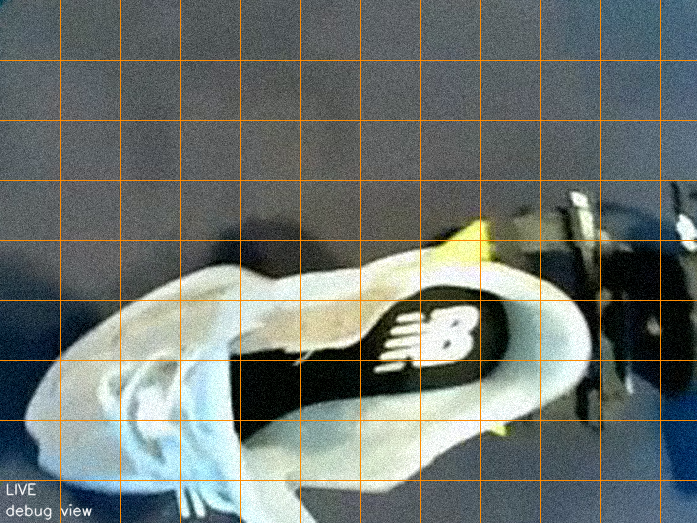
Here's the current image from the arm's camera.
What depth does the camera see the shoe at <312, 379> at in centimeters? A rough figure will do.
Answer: ~28 cm.
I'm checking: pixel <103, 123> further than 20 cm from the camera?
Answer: Yes.
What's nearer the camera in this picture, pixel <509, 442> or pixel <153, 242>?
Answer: Pixel <153, 242>.
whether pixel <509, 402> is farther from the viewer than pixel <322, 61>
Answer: No.
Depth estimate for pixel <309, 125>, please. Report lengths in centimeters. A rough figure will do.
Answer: ~32 cm.
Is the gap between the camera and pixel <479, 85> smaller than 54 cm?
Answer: Yes.
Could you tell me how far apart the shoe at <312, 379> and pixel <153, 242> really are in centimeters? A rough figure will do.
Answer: ~12 cm.
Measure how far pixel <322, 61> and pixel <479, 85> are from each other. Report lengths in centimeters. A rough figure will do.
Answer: ~11 cm.
